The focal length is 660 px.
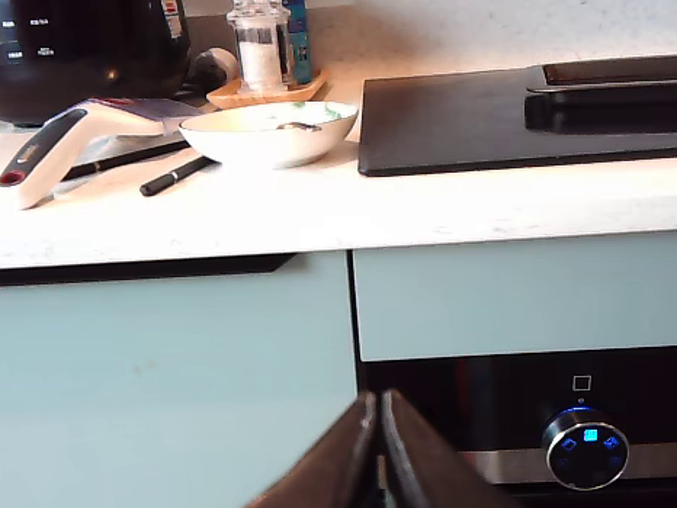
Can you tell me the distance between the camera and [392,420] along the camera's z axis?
0.115 m

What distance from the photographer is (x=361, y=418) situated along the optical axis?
0.116 meters

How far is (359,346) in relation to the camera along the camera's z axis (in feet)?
1.348

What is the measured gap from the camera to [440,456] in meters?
0.100

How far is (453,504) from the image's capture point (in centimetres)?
8.5

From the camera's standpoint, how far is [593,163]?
0.403 meters

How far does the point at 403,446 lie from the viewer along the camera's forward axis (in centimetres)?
10.4

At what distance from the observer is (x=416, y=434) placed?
0.357 feet
